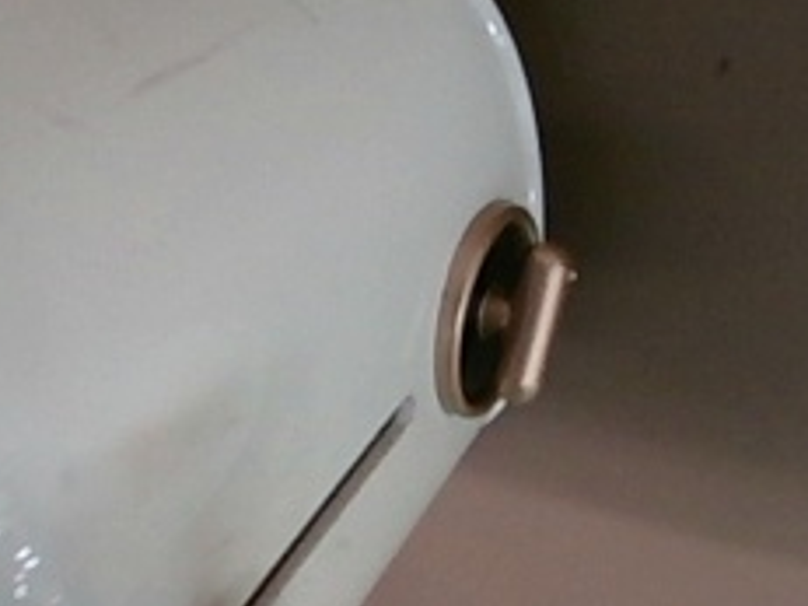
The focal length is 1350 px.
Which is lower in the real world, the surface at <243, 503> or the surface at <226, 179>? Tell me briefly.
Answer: It's the surface at <226, 179>.
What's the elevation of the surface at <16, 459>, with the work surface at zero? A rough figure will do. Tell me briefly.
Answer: Its height is 0.14 meters.
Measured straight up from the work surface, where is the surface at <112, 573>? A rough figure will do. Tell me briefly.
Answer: Its height is 0.14 meters.
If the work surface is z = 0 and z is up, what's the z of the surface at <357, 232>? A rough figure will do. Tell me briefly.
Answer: It's 0.07 meters up.
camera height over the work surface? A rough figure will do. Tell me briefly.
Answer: The camera is at 0.22 meters.
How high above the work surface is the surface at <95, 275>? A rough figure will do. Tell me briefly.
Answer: It's 0.12 meters up.
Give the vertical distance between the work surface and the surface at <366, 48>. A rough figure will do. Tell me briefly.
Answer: Its height is 0.05 meters.
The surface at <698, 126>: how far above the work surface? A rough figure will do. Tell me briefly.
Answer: It's 0.00 meters up.
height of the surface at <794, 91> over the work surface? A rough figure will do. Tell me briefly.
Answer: Its height is 0.00 meters.
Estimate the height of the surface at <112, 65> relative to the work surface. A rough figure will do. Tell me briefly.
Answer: It's 0.08 meters up.
